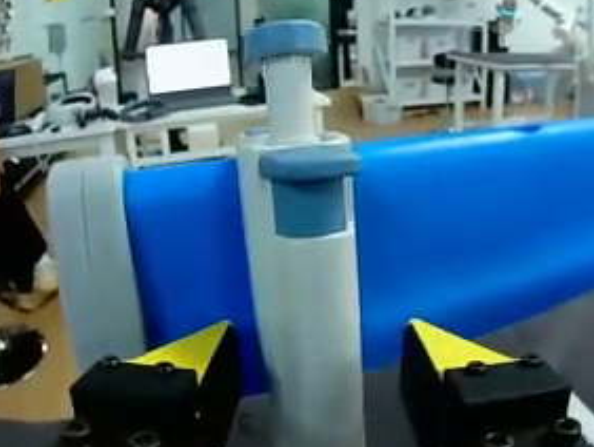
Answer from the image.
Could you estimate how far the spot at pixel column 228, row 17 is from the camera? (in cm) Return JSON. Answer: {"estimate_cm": 520.2}
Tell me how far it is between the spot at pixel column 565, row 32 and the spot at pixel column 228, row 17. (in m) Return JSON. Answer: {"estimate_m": 4.230}
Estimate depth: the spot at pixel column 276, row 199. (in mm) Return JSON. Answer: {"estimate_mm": 86}
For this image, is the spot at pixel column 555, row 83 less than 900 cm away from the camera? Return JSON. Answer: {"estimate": true}
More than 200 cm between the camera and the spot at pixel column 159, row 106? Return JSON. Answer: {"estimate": false}
